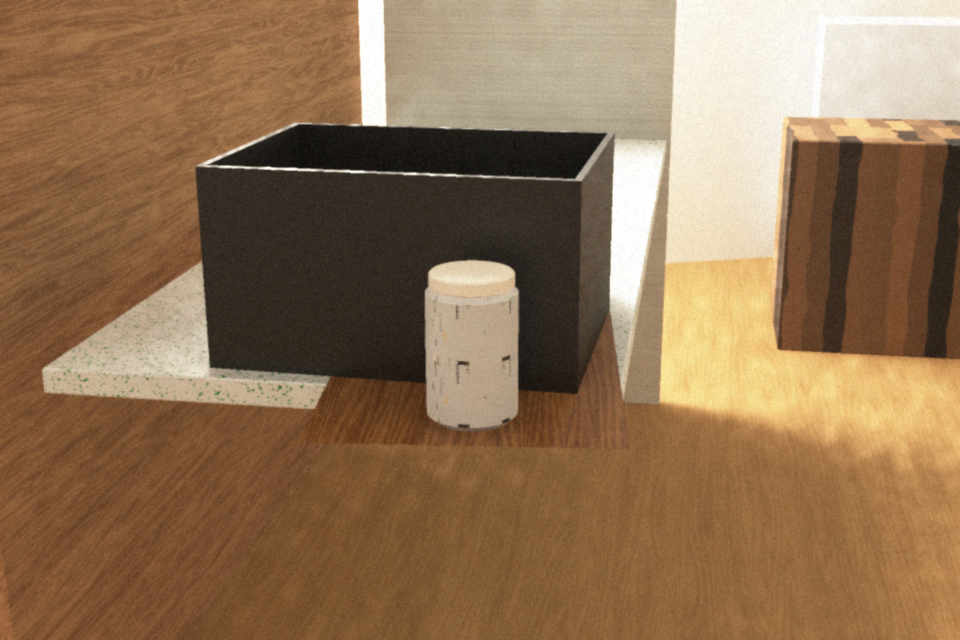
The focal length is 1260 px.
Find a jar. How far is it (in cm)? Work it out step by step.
Position in the image: (471, 345)
Endpoints: (472, 261), (472, 430)
Size in pixels = 430 - 261 = 169 px
Real size ~ 16.0 cm
Depth = focal length * real size / size in pixels = 1260 * 16.0 / 169 = 119.3 cm
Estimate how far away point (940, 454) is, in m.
2.669
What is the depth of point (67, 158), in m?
1.537
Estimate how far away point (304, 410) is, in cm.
255.2
